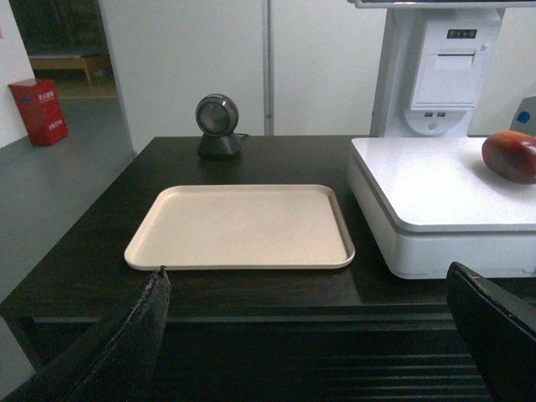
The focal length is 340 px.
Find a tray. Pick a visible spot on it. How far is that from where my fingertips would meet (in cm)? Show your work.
Where the fingertips would meet: pixel (305, 284), depth ~ 10.0 cm
Tray: pixel (272, 226), depth ~ 51.1 cm
Ahead = object depth - fingertip depth = 51.1 - 10.0 = 41.1 cm
Right of the fingertips ~ -1.4 cm
Down from the fingertips ~ 0.5 cm
Straight-line distance = sqrt(ahead**2 + right**2 + down**2) = sqrt(41.1**2 + (-1.4)**2 + 0.5**2) = 41.1 cm
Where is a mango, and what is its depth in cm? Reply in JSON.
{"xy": [508, 151], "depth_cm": 42.4}
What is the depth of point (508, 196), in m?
0.412
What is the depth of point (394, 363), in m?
0.414
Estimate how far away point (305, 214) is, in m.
0.538
